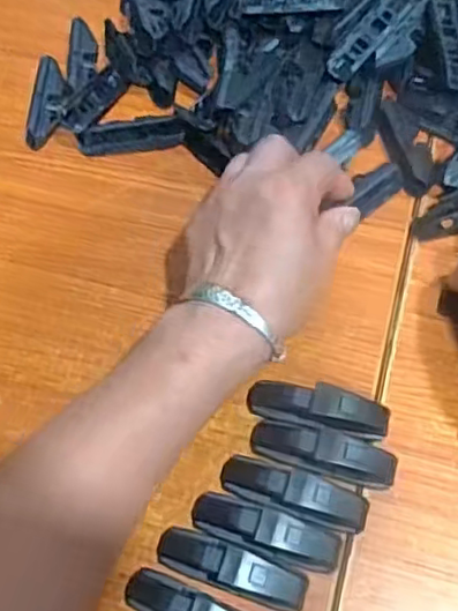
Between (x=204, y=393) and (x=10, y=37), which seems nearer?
(x=204, y=393)

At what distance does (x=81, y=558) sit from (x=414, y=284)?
25.0 centimetres

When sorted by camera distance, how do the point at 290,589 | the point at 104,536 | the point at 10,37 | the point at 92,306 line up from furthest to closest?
the point at 10,37 → the point at 92,306 → the point at 290,589 → the point at 104,536

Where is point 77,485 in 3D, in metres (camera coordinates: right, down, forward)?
(-0.063, 0.075, 0.302)

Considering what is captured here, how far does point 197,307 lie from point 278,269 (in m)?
0.045

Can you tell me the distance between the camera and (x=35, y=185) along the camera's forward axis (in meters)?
0.492

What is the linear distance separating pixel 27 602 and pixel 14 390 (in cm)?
16.2

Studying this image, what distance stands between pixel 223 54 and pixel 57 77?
4.81 inches

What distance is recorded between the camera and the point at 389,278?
1.445 feet

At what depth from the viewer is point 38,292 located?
0.453 m

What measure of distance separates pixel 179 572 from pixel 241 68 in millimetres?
318

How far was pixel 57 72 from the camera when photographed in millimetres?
516

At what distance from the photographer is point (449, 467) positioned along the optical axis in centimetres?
38.9

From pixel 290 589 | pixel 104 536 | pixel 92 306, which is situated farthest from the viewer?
pixel 92 306

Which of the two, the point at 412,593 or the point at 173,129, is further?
the point at 173,129

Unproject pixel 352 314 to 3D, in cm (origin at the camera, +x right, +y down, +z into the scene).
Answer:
(7.4, 0.5, 43.2)

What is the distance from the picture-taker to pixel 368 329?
42.8 centimetres

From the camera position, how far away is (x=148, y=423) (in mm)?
322

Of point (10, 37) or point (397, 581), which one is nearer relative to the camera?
point (397, 581)

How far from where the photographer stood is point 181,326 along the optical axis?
1.137ft

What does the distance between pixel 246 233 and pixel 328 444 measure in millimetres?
116

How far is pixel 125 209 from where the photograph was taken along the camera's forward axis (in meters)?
0.477

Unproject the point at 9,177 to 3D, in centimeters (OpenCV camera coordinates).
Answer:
(-15.3, -9.0, 49.6)
